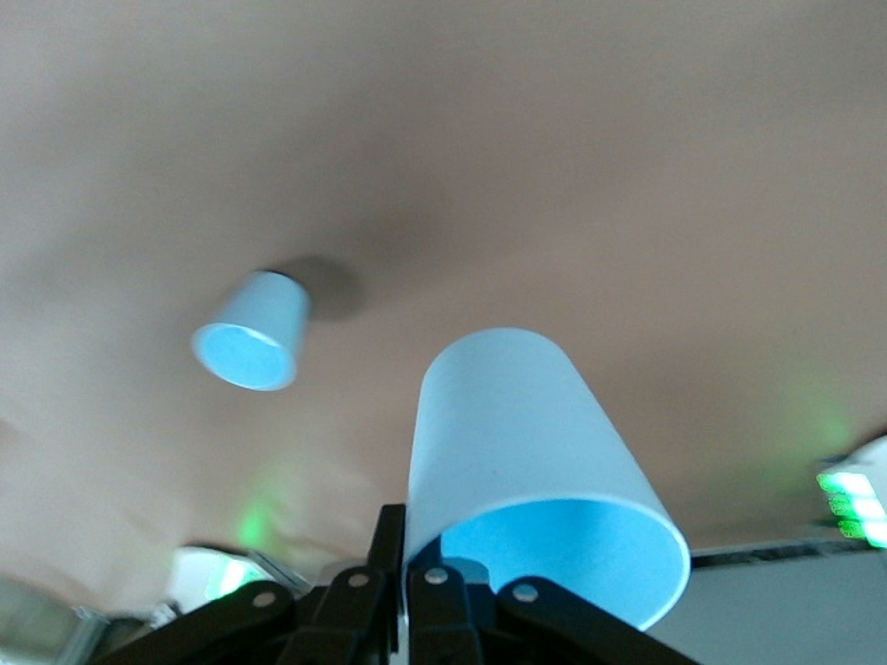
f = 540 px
> what is distance of the paler blue cup at pixel (251, 342) to the camera
Measure in inches.
Roughly 17.1 inches
> narrower than 6.1 inches, the paler blue cup at pixel (251, 342)?
Yes
